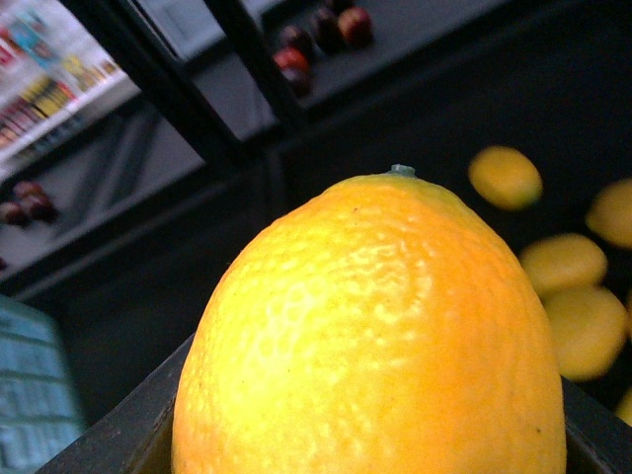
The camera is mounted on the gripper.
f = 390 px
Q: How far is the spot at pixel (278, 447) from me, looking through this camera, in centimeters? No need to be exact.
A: 5cm
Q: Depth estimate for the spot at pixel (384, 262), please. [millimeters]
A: 61mm
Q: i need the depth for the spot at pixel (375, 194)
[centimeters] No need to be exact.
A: 7cm
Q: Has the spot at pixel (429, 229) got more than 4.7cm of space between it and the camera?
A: yes
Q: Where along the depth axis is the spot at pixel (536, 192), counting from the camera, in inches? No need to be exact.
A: 18in
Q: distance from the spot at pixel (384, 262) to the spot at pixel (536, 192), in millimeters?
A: 459mm
